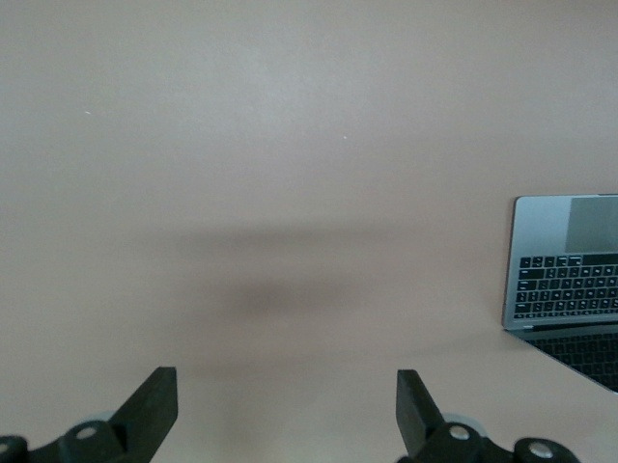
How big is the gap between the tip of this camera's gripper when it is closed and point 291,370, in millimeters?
432

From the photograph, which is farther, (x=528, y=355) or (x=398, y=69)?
(x=528, y=355)

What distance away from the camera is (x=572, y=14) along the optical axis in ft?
1.626

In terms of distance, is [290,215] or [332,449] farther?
[332,449]

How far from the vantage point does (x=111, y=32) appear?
17.92 inches

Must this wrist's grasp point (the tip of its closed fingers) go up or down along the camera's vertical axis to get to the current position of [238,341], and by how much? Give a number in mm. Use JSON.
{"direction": "down", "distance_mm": 95}

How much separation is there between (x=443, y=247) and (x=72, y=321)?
0.545 metres

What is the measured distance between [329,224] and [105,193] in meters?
0.304

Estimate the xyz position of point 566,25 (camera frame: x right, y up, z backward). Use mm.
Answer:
(341, 282, -498)

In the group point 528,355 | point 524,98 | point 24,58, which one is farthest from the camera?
point 528,355

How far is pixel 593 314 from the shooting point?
591 millimetres

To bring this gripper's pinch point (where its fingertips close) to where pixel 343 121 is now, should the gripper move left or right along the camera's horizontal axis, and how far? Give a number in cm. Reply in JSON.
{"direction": "right", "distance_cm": 5.2}

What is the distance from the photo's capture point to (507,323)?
58.1cm

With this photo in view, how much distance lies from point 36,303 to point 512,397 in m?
0.744

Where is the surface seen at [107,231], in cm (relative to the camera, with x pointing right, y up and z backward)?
(-27.8, 0.5, -50.6)

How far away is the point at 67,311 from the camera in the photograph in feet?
1.719

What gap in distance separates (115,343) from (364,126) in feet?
1.542

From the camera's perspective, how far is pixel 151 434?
0.127 metres

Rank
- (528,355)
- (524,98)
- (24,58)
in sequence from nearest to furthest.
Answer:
(24,58), (524,98), (528,355)

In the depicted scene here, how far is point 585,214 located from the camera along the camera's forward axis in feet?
1.809

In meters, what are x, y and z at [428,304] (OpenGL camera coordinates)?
(0.176, -0.104, -0.567)

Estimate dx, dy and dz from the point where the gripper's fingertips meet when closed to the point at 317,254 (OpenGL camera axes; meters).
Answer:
(0.018, 0.036, -0.372)

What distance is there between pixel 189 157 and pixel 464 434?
470 millimetres

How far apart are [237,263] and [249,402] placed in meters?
0.225

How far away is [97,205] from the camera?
0.498 m

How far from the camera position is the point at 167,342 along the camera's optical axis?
1.791 feet

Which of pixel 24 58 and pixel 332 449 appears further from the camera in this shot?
pixel 332 449
